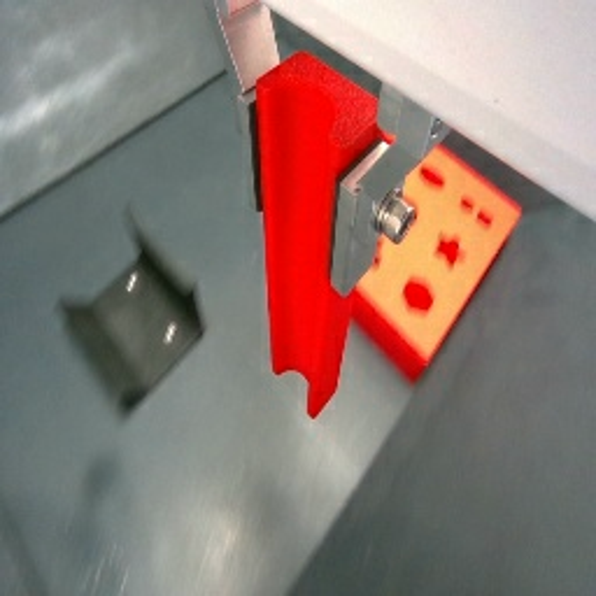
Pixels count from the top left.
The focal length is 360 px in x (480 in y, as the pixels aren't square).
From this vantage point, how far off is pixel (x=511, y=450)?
Its depth is about 11.3 inches.
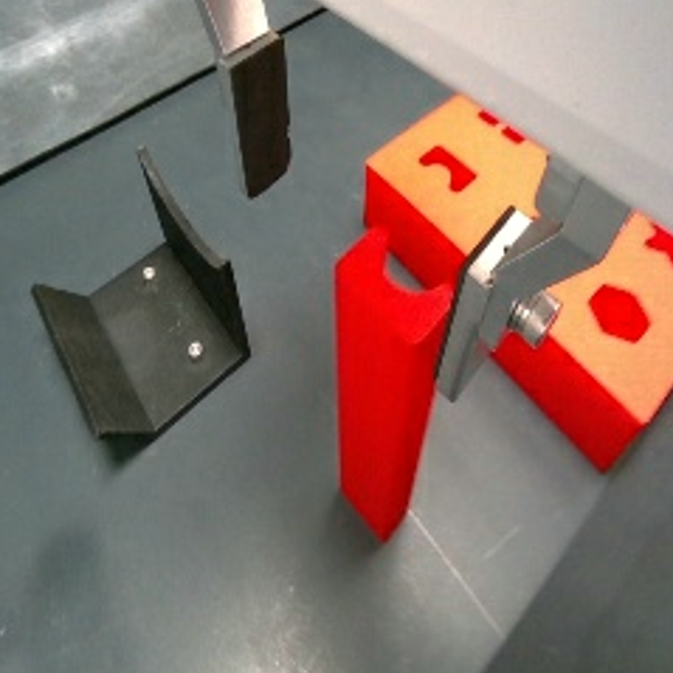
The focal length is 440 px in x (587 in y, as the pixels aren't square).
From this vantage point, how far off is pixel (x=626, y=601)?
Its depth is about 8.2 inches.
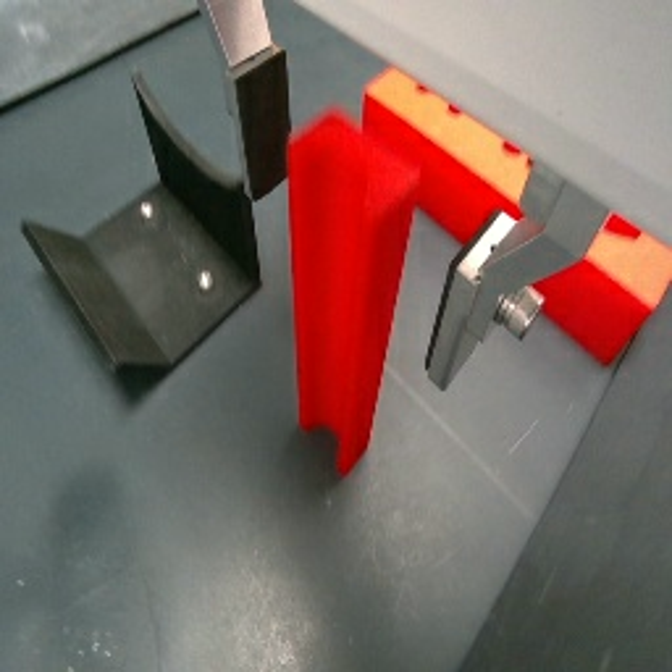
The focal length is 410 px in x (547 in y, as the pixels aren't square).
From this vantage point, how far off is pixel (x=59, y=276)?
Its depth is about 9.9 inches.
